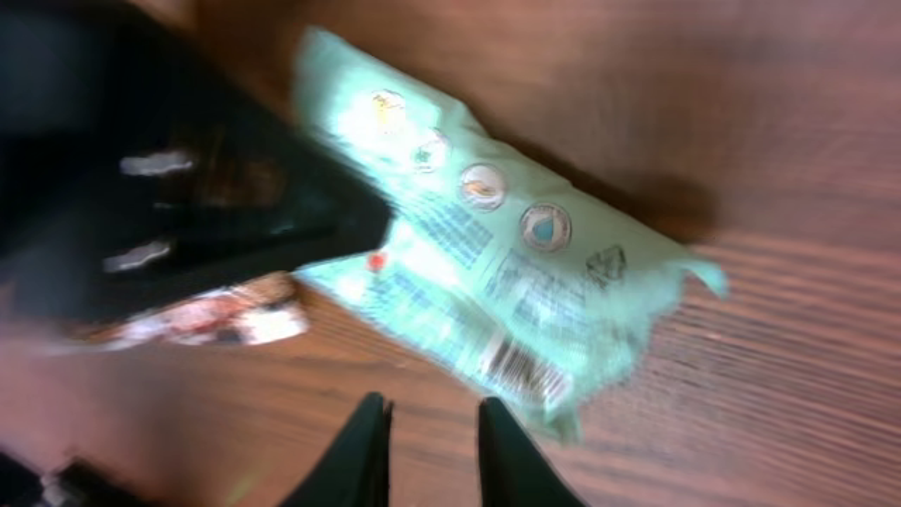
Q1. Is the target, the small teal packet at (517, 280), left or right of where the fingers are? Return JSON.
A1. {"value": "right"}

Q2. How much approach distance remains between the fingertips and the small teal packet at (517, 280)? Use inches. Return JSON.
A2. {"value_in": 1.5}

